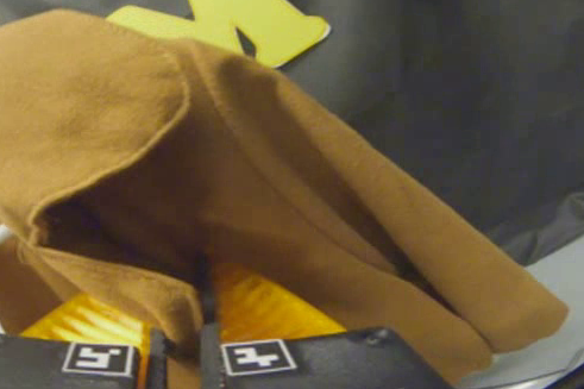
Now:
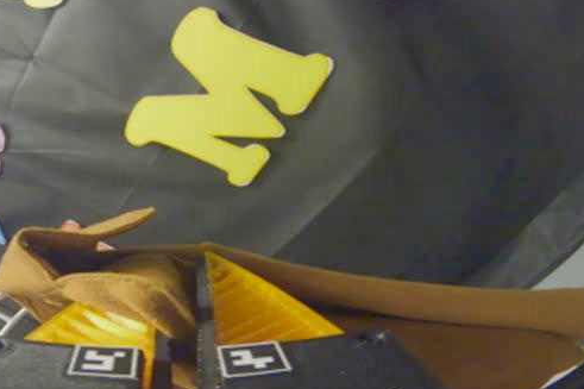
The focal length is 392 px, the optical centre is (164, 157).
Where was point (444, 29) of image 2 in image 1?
[451, 44]
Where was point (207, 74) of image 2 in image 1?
[202, 2]
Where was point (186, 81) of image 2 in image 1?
[177, 2]
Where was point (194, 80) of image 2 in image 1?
[186, 4]
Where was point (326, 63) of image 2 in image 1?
[323, 29]
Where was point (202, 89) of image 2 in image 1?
[190, 15]
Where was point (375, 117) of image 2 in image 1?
[349, 100]
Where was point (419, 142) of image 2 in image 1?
[381, 140]
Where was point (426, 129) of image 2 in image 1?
[393, 130]
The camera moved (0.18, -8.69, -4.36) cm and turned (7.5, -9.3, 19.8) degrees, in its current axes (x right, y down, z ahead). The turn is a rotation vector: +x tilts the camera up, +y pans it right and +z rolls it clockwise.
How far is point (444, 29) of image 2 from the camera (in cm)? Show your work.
Match in image 1: (451, 44)
Lens distortion: too large to triangulate
Depth ≈ 58.0 cm
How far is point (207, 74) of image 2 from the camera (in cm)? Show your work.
Match in image 1: (202, 2)
Lens distortion: too large to triangulate
Depth ≈ 83.4 cm
